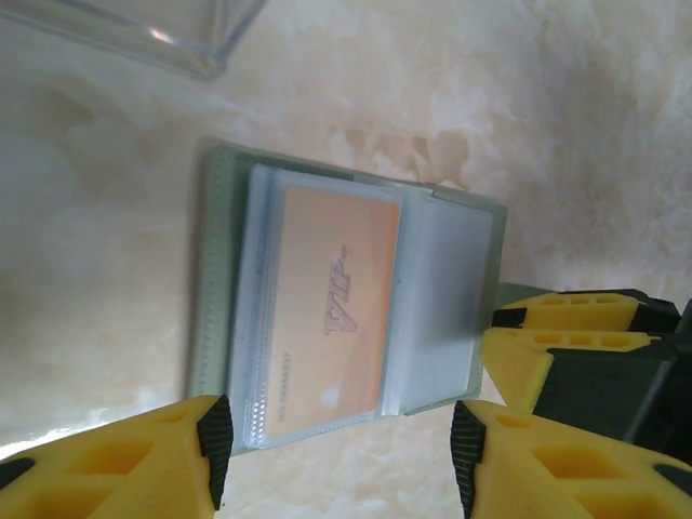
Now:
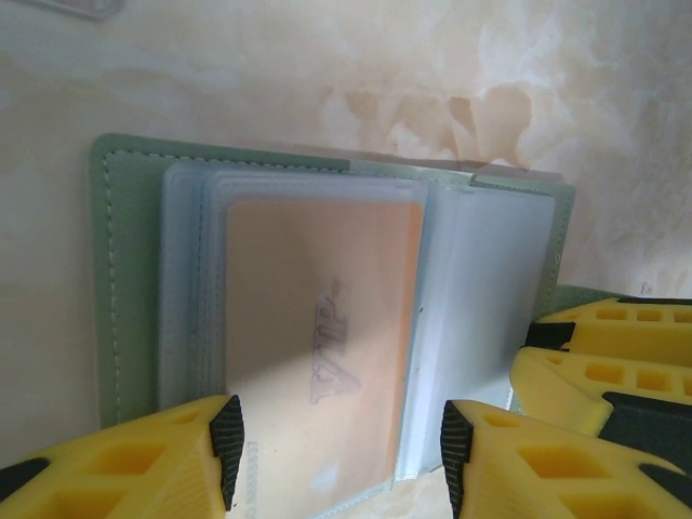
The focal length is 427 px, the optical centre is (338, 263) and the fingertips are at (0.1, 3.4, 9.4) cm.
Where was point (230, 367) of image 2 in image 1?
[278, 301]
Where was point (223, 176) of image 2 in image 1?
[282, 174]
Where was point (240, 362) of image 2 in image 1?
[284, 298]
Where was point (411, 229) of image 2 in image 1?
[392, 221]
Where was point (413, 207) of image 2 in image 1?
[393, 206]
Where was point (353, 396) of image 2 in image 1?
[351, 334]
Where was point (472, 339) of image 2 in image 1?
[433, 308]
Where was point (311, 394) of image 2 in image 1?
[325, 327]
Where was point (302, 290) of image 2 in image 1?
[321, 252]
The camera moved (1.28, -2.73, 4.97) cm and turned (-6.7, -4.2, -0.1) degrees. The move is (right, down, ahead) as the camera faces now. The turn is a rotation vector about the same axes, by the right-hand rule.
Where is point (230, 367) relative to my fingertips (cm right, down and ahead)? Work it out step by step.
In image 1: (278, 301)
Lens distortion: small
With the camera's turn undone = (278, 301) rotated by (6.7, 4.2, 0.1) degrees = (310, 251)
Shift in y = 251 - 367 = -116 px
Pixels from centre = 251 - 263 = -12 px
Depth = (focal length * move down - pixels from centre * move ahead) / shift = (427 * (-2.73) - (-12) * 4.97) / (-116) = (-1165.71 - (-59.64)) / (-116) = -1106.07 / (-116) = 9.5 cm
Right of the camera = (x - centre x) * depth / focal length = (230 - 338) * 9.5 / 427 = -2.4 cm
Down from the camera = (y - centre y) * depth / focal length = (367 - 263) * 9.5 / 427 = 2.3 cm
From the fingertips = (right, down, depth) - fingertips = (-2.4, 2.3, 9.5) - (0.1, 3.4, 9.4) = (-2.5, -1.1, 0.1) cm
Would closing now pinch that exact spot? maybe
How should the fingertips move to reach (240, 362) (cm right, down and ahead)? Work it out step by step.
In image 1: (284, 298)
Lens distortion: small
With the camera's turn undone = (284, 298) rotated by (6.7, 4.2, 0.1) degrees = (316, 248)
Shift in y = 248 - 362 = -114 px
Pixels from centre = 248 - 263 = -15 px
Depth = (focal length * move down - pixels from centre * move ahead) / shift = (427 * (-2.73) - (-15) * 4.97) / (-114) = (-1165.71 - (-74.55)) / (-114) = -1091.16 / (-114) = 9.6 cm
Right of the camera = (x - centre x) * depth / focal length = (240 - 338) * 9.6 / 427 = -2.2 cm
Down from the camera = (y - centre y) * depth / focal length = (362 - 263) * 9.6 / 427 = 2.2 cm
From the fingertips = (right, down, depth) - fingertips = (-2.2, 2.2, 9.6) - (0.1, 3.4, 9.4) = (-2.3, -1.2, 0.2) cm
Would closing now pinch that exact spot? maybe
